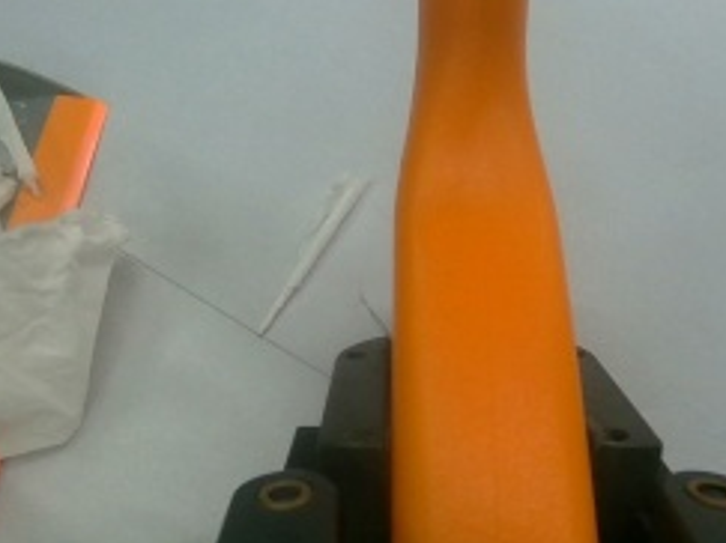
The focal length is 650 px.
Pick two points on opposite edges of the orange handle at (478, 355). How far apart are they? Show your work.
Physical size ≈ 2.3 cm
Endpoints: (396, 358), (575, 352)
Size in the image = √((575 - 396)² + (358 - 352)²) = 179 px
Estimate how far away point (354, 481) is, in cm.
7.9
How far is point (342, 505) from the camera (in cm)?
7.9
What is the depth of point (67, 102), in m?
0.222
